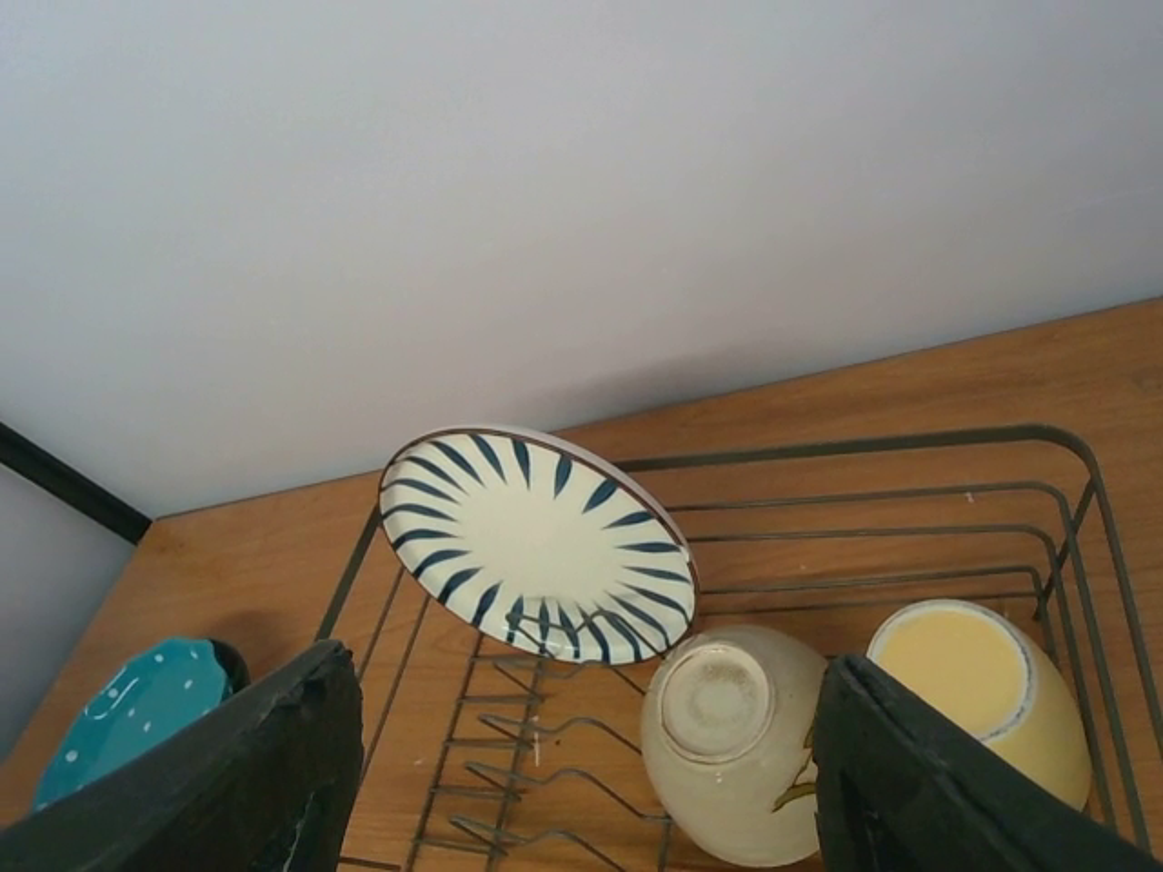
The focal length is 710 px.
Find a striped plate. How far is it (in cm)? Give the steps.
Location: (535, 540)
Edges: (387, 467), (690, 619)
Size in pixels = √((690 - 387)² + (619 - 467)²) = 339 px
Real size ≈ 19.7 cm
Depth = focal length · real size / size in pixels = 710 · 19.7 / 339 = 41.3 cm
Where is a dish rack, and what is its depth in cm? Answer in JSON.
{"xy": [502, 763], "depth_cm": 45.9}
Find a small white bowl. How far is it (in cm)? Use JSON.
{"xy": [729, 713], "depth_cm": 33.2}
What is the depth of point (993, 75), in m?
0.376
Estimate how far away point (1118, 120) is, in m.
0.384
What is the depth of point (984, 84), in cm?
38.0
